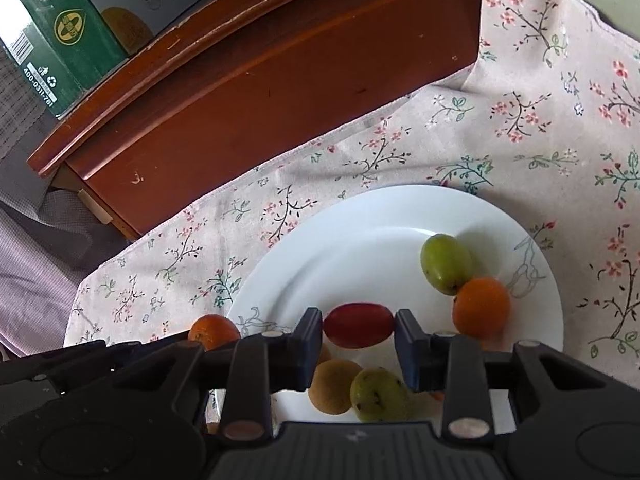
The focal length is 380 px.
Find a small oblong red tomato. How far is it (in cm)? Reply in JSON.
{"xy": [356, 323], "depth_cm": 13.9}
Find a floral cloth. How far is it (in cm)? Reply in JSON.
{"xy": [639, 180], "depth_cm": 18.8}
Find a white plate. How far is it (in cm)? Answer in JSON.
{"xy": [359, 249], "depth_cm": 25.4}
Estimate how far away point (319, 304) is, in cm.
24.1
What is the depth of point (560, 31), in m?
0.218
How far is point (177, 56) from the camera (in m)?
0.248
